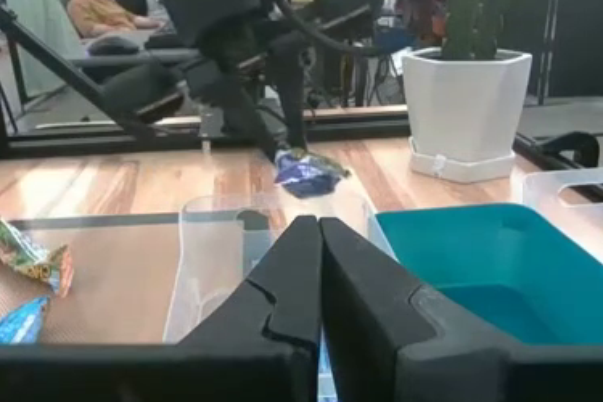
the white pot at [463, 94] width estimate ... 4.9 inches
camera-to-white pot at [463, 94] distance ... 23.1 inches
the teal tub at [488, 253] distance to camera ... 16.0 inches
